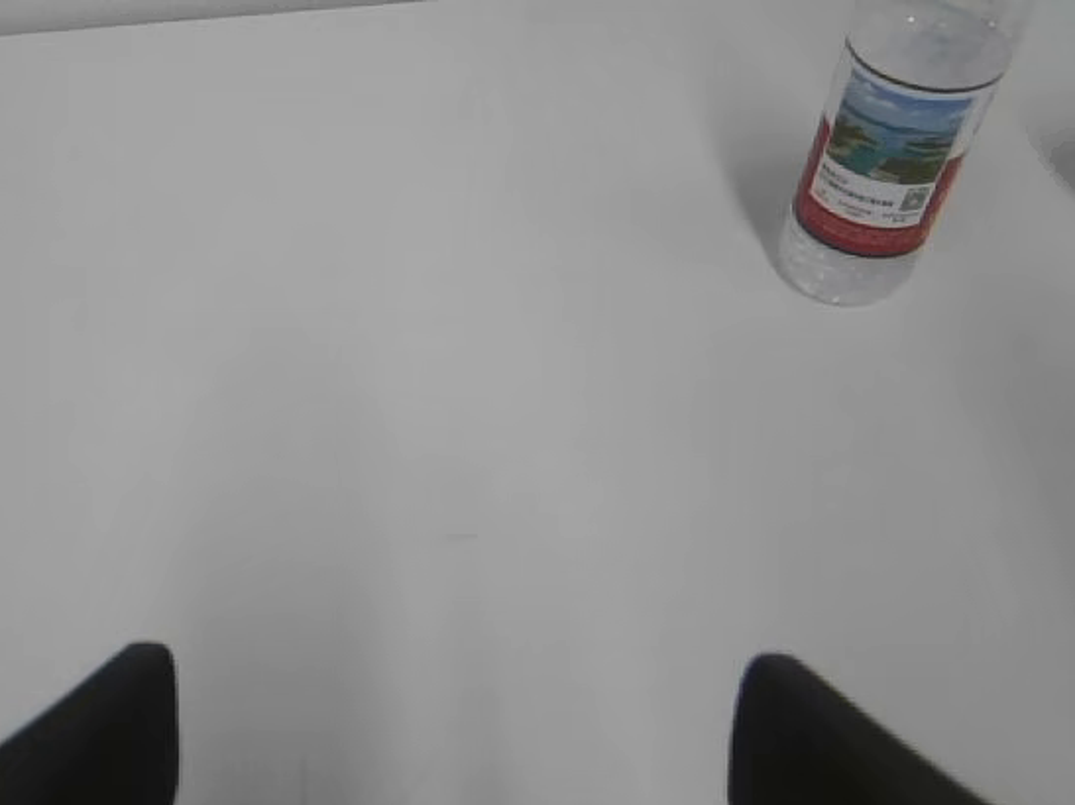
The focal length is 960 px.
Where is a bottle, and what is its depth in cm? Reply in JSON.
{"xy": [924, 63], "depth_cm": 36.6}
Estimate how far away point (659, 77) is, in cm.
57.5
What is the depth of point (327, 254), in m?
0.50
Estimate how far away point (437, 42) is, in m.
0.61
